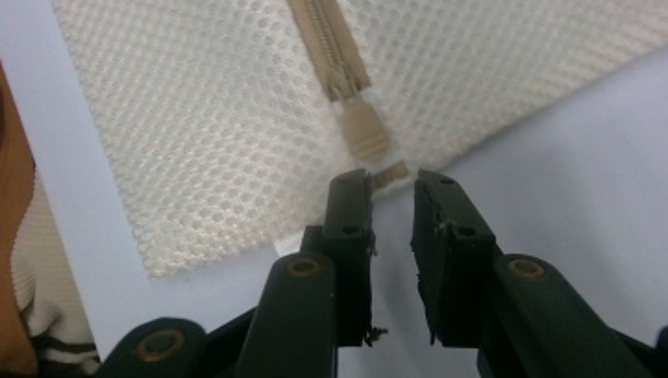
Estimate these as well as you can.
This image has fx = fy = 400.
**So how far away from us is the slider in this picture in millimetres?**
Around 134 millimetres

